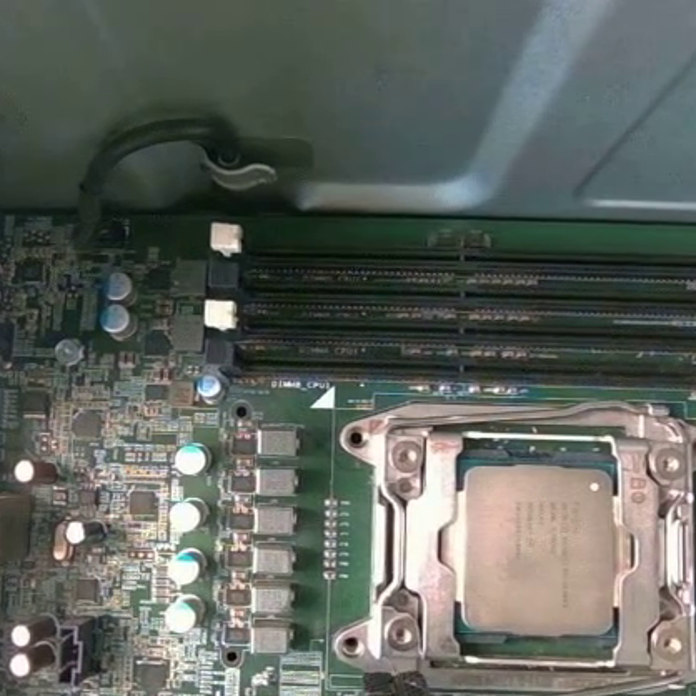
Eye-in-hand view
how wide is the seated cpu seen at (536,546), more than 7 cm? (yes/no)
no
Estimate the distance from the camera to the seated cpu seen at (536,546). Reply in plain English.
About 16.9 cm.
